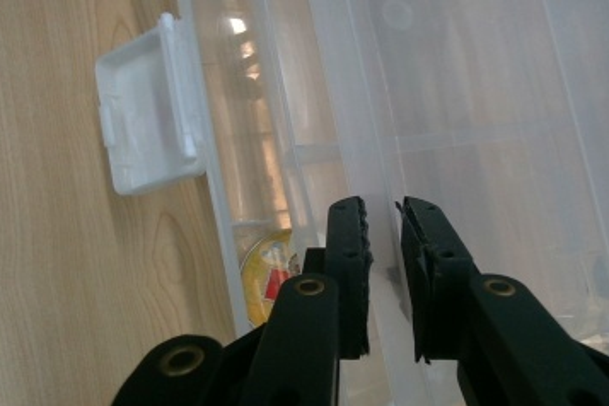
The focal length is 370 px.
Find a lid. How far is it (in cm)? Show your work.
Position in the image: (147, 81)
Opposite edges: (141, 36), (162, 185)
Size in pixels = sqrt((162 - 141)^2 + (185 - 36)^2) = 150 px
Actual size: about 6.9 cm
Distance from the camera = focal length * actual size / size in pixels = 370 * 6.9 / 150 = 17.0 cm
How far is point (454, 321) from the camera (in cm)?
7.9
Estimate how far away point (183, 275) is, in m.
0.228
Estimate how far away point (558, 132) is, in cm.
21.7
